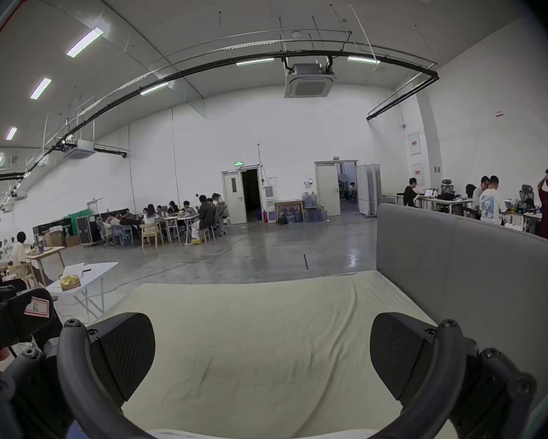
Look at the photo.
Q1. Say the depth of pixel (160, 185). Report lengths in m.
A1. 7.2

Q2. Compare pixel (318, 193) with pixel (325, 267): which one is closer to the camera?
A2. pixel (325, 267)

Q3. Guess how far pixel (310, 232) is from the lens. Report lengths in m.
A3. 5.2

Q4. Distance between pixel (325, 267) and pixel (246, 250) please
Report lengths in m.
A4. 1.8

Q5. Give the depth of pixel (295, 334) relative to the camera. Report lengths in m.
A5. 0.8

